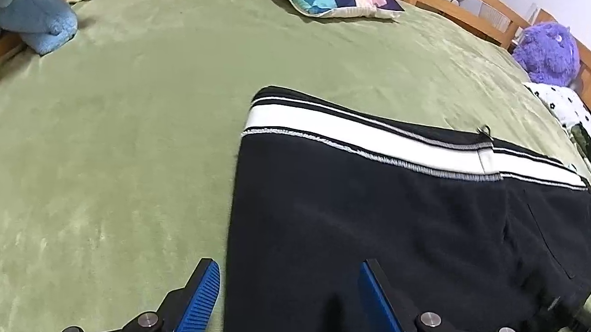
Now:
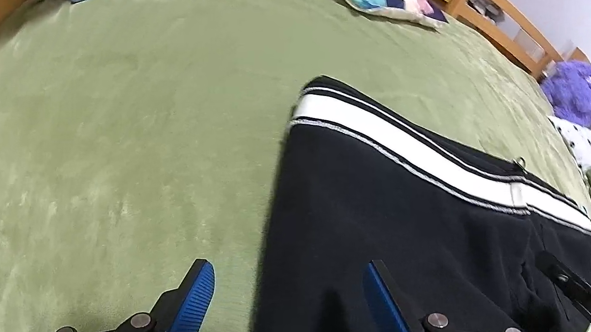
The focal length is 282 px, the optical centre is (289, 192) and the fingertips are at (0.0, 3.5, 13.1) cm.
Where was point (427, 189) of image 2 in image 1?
[391, 171]
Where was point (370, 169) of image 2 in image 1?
[324, 163]
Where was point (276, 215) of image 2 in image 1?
[234, 221]
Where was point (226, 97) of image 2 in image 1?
[185, 121]
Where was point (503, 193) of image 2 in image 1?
[472, 162]
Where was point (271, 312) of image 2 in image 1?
[238, 310]
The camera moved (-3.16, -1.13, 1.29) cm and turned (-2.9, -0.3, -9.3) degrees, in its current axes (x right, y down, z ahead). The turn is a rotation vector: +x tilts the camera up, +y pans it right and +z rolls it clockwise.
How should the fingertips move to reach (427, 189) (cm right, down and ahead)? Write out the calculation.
Match in image 1: (391, 171)
Lens distortion: too large to triangulate
Depth by eye ≈ 21.6 cm
Right of the camera ≈ 11.6 cm
Down from the camera ≈ -0.3 cm
From the fingertips = (right, down, depth) − fingertips = (11.6, -0.3, 21.6) − (0.0, 3.5, 13.1) = (11.6, -3.8, 8.5) cm
Between the fingers? no
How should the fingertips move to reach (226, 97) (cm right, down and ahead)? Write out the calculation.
Match in image 1: (185, 121)
Lens distortion: too large to triangulate
Depth by eye ≈ 24.6 cm
Right of the camera ≈ -5.8 cm
Down from the camera ≈ -8.9 cm
From the fingertips = (right, down, depth) − fingertips = (-5.8, -8.9, 24.6) − (0.0, 3.5, 13.1) = (-5.8, -12.4, 11.5) cm
Between the fingers? no
